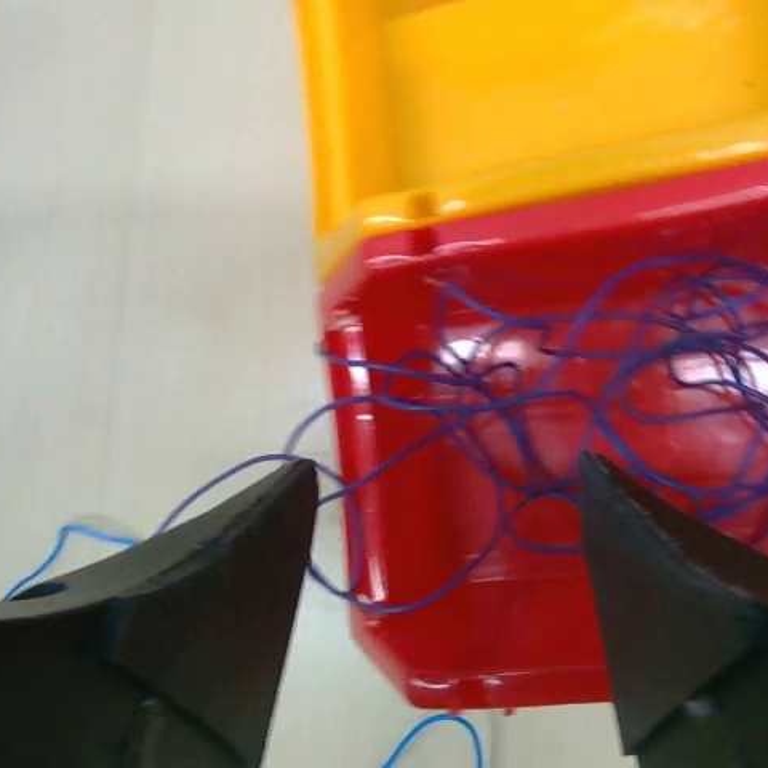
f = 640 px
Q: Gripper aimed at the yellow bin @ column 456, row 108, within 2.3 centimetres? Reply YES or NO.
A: YES
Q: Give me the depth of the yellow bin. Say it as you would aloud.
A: Twenty-four centimetres
